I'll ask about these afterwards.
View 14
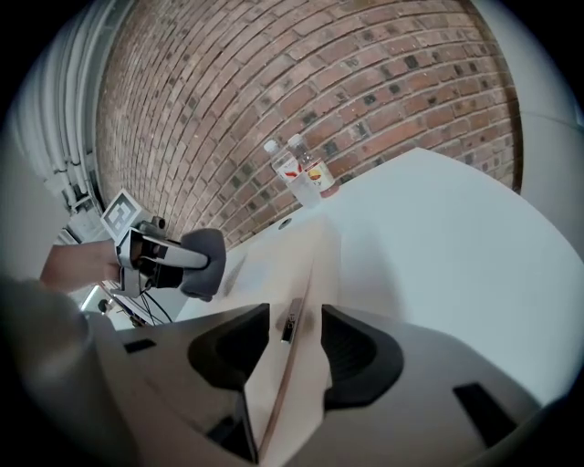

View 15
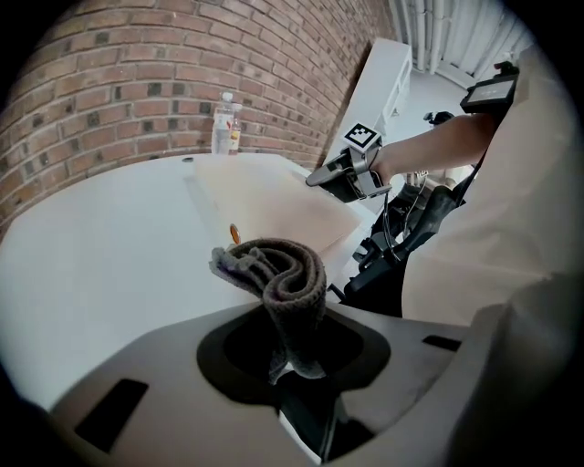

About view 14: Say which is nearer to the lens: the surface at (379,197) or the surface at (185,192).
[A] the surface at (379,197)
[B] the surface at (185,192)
A
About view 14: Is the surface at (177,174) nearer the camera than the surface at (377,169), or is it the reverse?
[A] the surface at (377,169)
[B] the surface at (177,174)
A
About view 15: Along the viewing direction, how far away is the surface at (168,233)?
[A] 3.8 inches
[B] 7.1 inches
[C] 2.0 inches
B
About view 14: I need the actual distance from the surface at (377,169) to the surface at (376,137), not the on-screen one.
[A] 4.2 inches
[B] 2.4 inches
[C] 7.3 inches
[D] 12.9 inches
A
